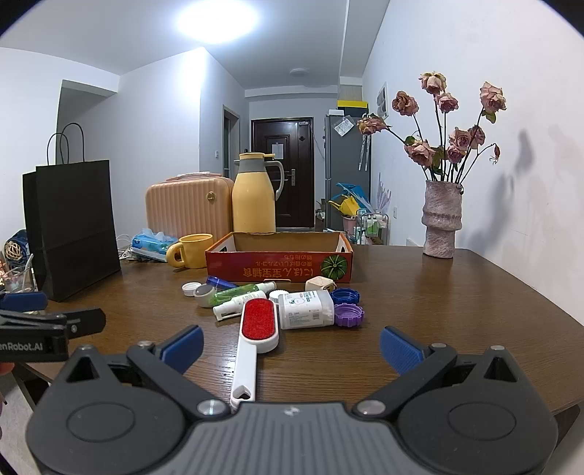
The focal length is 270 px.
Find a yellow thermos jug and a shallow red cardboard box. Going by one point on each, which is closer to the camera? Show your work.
Yellow thermos jug: pixel (252, 197), depth ≈ 80.2 cm
Shallow red cardboard box: pixel (240, 256), depth ≈ 58.2 cm
Depths: 58.2 < 80.2
Answer: shallow red cardboard box
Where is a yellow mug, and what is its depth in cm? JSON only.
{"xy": [191, 246], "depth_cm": 67.9}
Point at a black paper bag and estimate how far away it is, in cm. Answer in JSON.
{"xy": [68, 200], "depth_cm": 47.9}
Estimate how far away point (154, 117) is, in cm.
267.3
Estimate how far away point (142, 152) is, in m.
2.81
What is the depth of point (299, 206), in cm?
501.1
